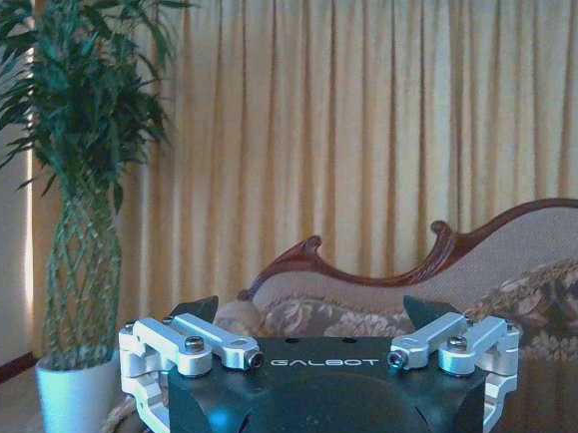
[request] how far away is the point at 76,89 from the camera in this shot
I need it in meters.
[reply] About 1.592 m from the camera.
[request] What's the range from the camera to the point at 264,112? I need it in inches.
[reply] Close to 91.1 in.
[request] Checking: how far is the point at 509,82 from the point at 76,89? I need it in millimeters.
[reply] It comes to 2219 mm.
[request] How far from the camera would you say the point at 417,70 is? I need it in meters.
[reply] Estimated at 2.198 m.
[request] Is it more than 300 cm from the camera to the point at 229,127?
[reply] No.
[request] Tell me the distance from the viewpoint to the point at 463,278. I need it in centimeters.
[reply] About 166.5 cm from the camera.
